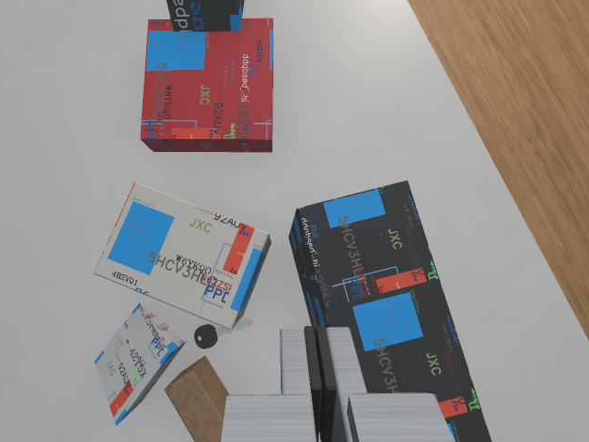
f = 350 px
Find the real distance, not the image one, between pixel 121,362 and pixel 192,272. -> 11.1 cm
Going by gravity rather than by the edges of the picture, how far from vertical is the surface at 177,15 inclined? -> 27 deg
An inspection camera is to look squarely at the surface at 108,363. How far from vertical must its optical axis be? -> 41 deg
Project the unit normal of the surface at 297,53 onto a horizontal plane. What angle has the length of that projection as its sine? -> 0 deg
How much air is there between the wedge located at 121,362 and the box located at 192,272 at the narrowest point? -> 2.3 cm
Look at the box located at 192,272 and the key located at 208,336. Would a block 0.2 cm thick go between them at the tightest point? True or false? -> True
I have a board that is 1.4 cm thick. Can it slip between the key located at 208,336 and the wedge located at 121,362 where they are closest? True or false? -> False
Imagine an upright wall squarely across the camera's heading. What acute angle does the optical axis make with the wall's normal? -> 81 deg
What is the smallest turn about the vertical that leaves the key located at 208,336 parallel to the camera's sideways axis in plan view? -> 17 deg
